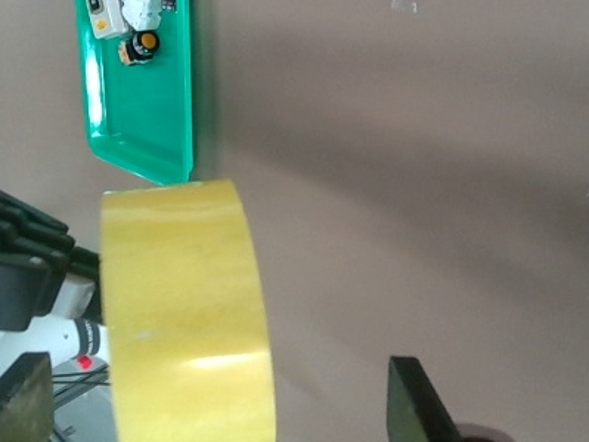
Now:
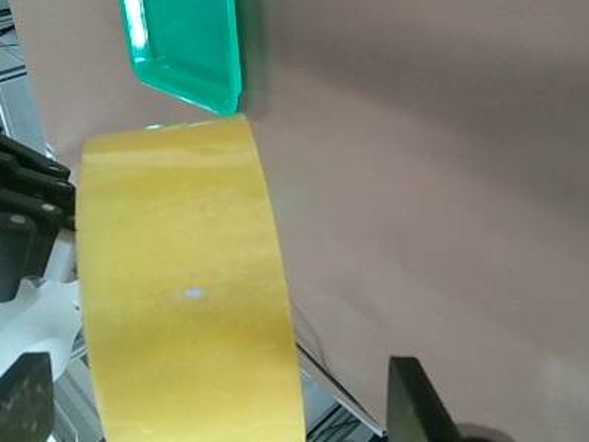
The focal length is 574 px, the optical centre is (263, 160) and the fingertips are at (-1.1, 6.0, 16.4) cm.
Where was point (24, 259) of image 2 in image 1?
[39, 294]
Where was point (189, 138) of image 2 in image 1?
[186, 194]
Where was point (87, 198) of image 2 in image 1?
[108, 238]
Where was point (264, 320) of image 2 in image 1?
[247, 332]
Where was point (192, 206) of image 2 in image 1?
[191, 245]
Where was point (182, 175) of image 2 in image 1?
[183, 222]
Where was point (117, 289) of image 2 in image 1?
[133, 306]
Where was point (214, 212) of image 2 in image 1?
[209, 250]
